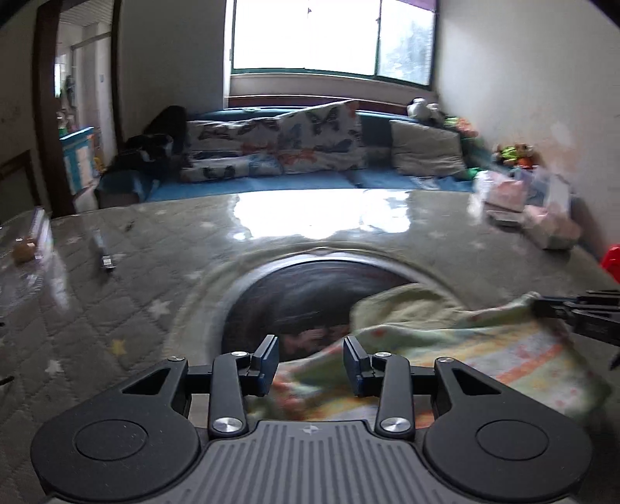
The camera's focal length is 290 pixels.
### I want to know how far the pen at pixel (x=107, y=261) is from the camera.
About 11.7 inches from the camera.

### Camera distance of the round dark inset at pixel (x=310, y=295)?
Roughly 11.5 inches from the viewpoint.

### Tell me the distance from the camera to the spot at (x=244, y=437).
2.3 inches or so.

### What is the distance between the camera and the spot at (x=434, y=168)?
Looks like 71.0 inches.

### Tell me the distance from the camera to the spot at (x=489, y=132).
74.4 inches.

### The spot at (x=275, y=60) closer than the spot at (x=356, y=265)? Answer yes or no.
No.

